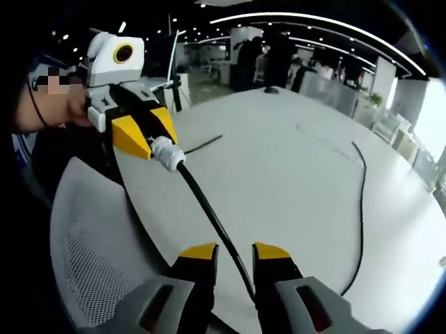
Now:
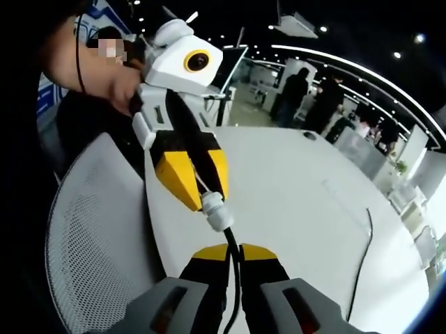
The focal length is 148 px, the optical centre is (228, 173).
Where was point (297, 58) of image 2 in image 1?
[239, 25]
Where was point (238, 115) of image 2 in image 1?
[199, 97]
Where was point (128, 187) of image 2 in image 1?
[111, 197]
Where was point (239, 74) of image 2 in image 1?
[188, 60]
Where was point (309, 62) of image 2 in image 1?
[252, 25]
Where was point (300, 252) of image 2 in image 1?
[294, 197]
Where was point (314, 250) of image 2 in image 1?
[308, 191]
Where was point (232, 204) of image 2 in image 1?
[209, 173]
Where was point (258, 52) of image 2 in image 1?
[199, 33]
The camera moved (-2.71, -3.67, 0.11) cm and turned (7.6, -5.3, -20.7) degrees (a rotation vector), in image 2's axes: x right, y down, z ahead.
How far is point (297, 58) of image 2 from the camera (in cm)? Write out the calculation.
Match in image 1: (239, 25)
Lens distortion: too large to triangulate
Estimated depth ≈ 327.4 cm
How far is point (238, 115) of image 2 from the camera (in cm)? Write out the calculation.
Match in image 1: (199, 97)
Lens distortion: too large to triangulate
Estimated depth ≈ 312.2 cm
